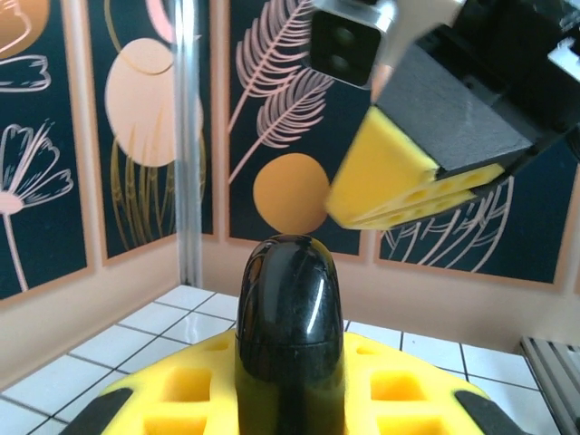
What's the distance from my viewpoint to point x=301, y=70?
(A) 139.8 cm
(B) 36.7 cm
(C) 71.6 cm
(C)

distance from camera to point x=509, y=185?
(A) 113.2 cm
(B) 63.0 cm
(B)

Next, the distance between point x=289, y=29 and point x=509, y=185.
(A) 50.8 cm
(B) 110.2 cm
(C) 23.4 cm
(A)

